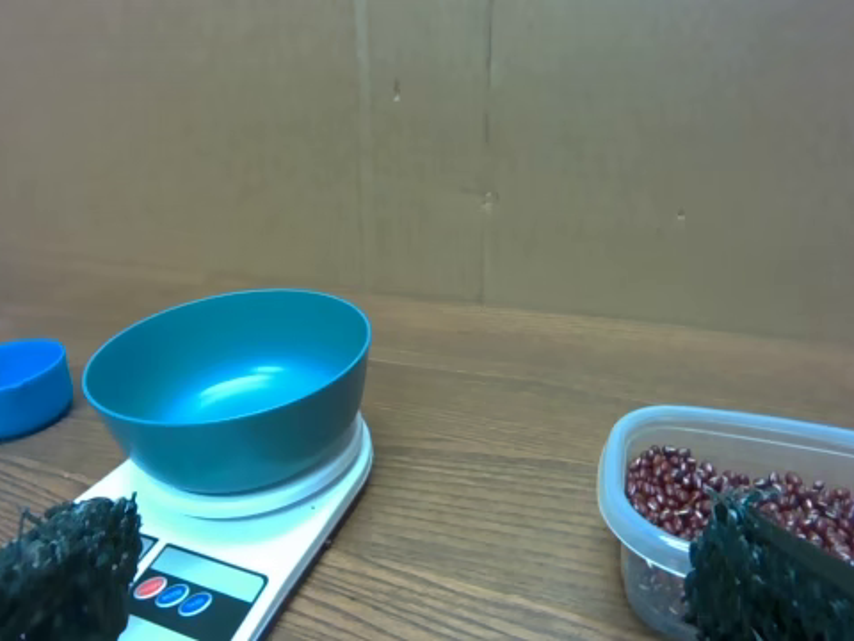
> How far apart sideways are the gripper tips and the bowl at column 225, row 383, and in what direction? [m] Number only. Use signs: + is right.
-0.147
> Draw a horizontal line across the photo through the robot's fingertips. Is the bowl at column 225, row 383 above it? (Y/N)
Y
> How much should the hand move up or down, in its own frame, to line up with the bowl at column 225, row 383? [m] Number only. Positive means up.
-0.147
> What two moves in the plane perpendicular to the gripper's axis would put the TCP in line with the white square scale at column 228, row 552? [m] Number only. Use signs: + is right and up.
[-0.105, -0.170]
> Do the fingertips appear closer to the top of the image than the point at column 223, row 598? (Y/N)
Y
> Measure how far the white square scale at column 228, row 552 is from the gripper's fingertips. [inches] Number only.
10.0
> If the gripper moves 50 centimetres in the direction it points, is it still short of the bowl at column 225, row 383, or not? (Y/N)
N
